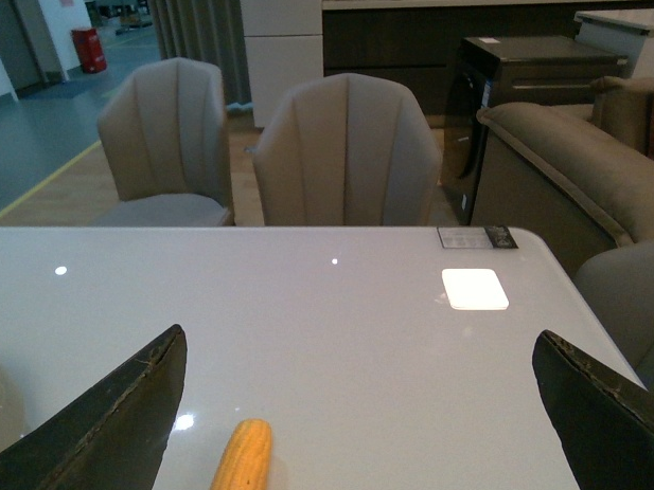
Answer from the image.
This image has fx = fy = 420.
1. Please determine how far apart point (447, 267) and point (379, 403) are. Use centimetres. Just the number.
31.5
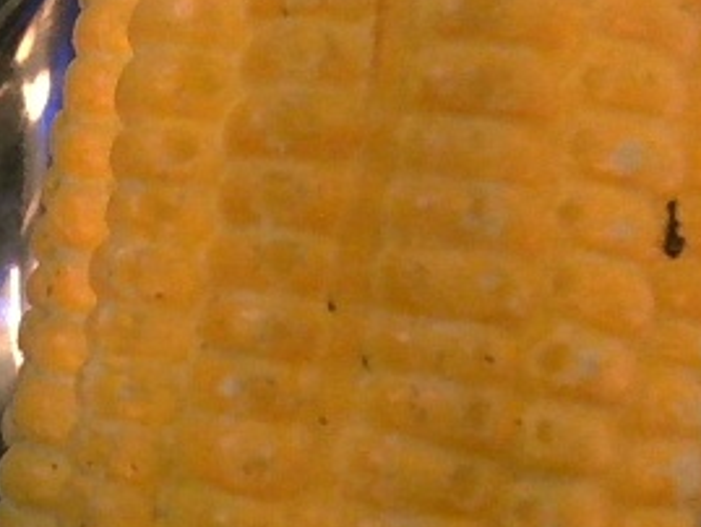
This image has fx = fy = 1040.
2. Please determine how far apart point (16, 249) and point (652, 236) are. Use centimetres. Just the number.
20.5
